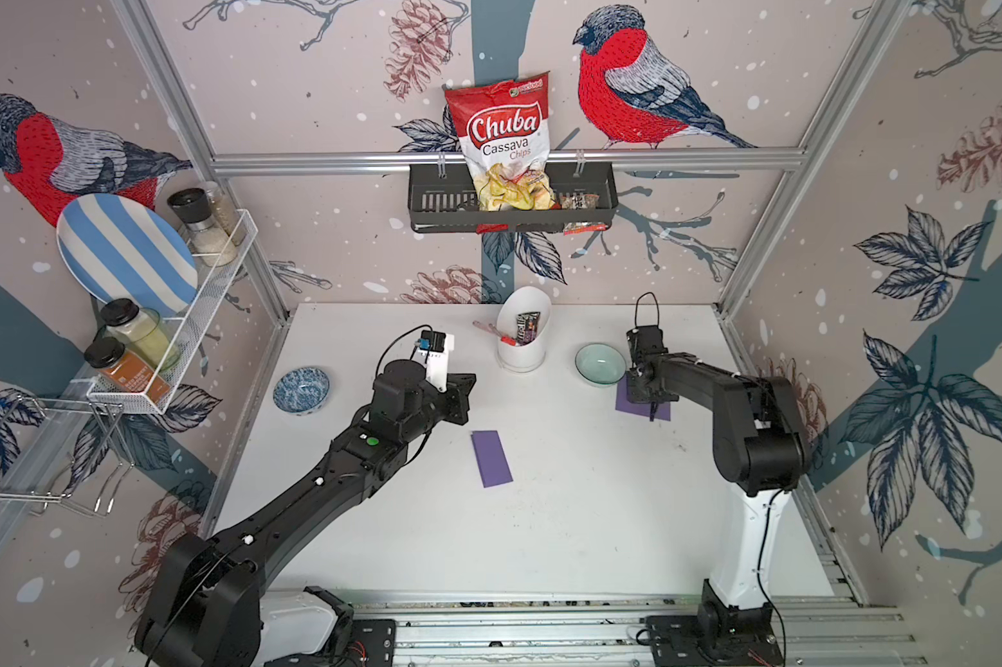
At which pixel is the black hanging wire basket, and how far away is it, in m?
(442, 196), 0.961 m
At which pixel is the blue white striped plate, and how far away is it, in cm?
(140, 259), 74.6 cm
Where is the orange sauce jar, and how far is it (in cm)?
(128, 371), 62.5 cm
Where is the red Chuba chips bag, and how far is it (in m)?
(503, 128), 0.815 m
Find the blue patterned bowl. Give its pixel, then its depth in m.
(303, 391), 1.066 m
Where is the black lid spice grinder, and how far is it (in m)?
(191, 207), 0.796 m
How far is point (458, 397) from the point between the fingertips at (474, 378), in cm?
11.1
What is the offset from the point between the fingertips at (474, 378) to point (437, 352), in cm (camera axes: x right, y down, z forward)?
-5.5, -4.7, -10.4
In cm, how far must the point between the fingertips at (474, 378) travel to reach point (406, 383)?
21.9
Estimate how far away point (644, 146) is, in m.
0.973
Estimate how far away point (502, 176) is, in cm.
86.4
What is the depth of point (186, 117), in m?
0.860
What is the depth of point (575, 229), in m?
0.911
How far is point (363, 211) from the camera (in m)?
1.077
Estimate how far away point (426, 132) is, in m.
0.941
